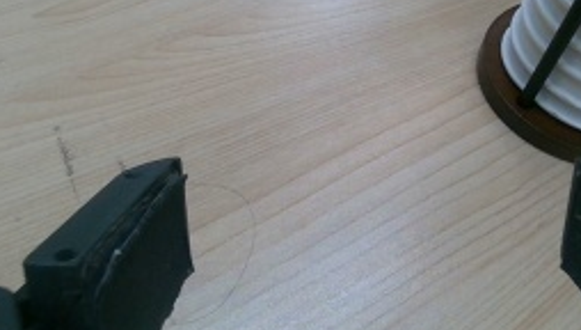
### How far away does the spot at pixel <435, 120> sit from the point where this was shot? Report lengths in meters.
I'd estimate 0.238 metres.

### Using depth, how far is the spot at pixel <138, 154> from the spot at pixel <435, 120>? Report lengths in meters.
Looks like 0.140 metres.

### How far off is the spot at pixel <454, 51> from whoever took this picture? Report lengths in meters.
I'd say 0.263 metres.

